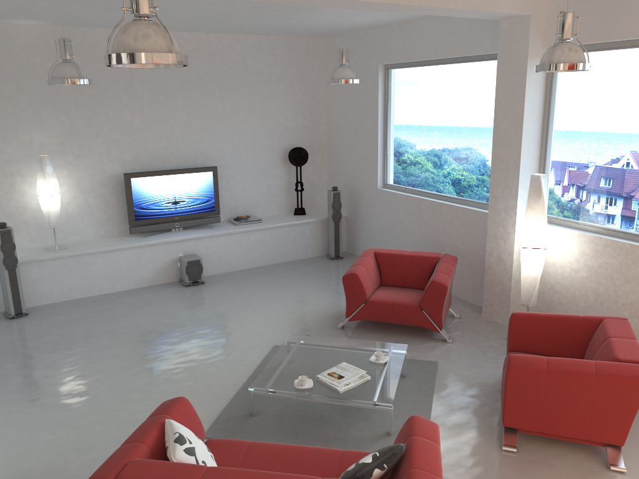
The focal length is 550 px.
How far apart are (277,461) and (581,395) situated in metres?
2.17

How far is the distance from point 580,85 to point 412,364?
320cm

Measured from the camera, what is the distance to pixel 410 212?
781 cm

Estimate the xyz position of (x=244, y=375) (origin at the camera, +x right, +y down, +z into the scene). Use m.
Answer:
(-0.71, 1.30, 5.26)

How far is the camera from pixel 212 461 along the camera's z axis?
10.5 ft

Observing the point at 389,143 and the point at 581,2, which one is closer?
the point at 581,2

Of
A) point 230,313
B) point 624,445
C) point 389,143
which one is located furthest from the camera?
point 389,143

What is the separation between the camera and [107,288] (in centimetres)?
757

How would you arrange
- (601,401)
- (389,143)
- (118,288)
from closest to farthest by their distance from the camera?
(601,401) → (118,288) → (389,143)

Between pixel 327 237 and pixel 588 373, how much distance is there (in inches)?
226

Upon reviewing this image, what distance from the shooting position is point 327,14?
258 inches

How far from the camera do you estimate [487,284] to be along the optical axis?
6.44 meters

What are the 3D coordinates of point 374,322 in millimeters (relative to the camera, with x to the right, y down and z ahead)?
(645, 965, 6459)

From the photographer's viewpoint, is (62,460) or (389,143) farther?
(389,143)

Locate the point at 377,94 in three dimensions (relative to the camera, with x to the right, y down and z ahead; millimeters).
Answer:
(845, -2123, 8098)

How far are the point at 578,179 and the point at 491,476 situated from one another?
321 centimetres

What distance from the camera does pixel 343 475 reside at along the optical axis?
2.87m

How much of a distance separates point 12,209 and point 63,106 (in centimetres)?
151

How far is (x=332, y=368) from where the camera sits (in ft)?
15.4

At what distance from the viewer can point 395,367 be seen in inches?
187

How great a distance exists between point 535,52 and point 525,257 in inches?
81.3

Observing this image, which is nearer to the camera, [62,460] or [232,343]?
[62,460]

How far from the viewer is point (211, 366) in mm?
5452
